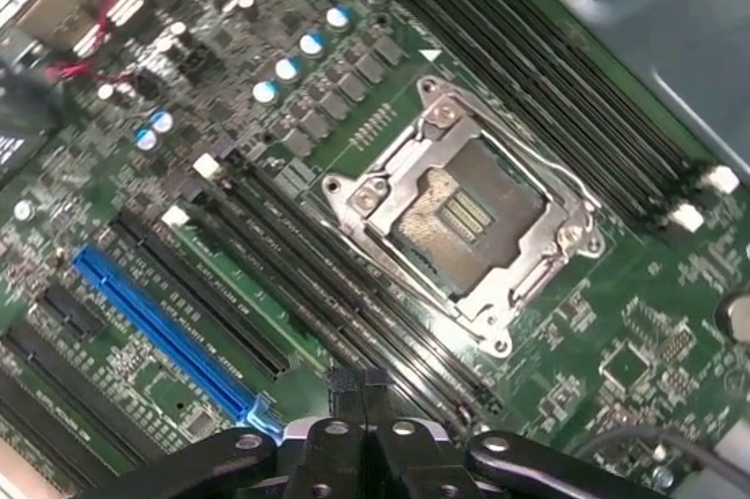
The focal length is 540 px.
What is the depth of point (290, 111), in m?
0.216
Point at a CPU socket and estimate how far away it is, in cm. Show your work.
Position in the image: (470, 217)
Opposite edges: (389, 146), (547, 282)
Size in pixels = √((547 − 389)² + (282 − 146)²) = 208 px
Physical size ≈ 8.4 cm
Depth = focal length × physical size ÷ size in pixels = 540 × 8.4 ÷ 208 = 21.8 cm
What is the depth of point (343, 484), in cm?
8.0
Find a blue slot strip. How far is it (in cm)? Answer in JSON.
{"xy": [96, 268], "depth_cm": 20.5}
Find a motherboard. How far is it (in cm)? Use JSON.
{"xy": [352, 150], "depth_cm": 21.8}
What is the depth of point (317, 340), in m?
0.213
